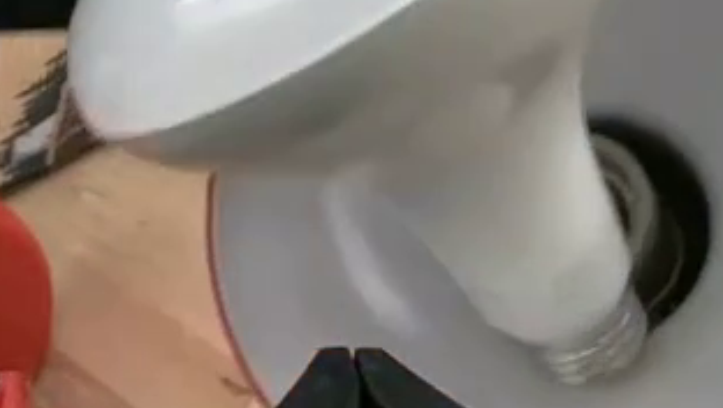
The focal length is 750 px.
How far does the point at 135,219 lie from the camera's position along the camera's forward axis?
361 millimetres

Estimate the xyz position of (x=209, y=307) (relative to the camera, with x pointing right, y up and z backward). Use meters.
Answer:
(-0.066, -0.045, -0.319)

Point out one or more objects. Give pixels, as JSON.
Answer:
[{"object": "socket", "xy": [668, 228]}]

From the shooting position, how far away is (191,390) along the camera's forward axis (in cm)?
30.7

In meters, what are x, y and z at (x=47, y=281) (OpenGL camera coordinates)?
(-0.146, -0.036, -0.335)

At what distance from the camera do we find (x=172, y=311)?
0.328 metres

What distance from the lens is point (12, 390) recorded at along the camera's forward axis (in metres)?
0.281

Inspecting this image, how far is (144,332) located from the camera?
33.1 cm

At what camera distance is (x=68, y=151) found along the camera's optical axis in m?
0.402

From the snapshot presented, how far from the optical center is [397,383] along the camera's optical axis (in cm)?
9.1

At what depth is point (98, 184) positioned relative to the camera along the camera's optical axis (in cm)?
38.5
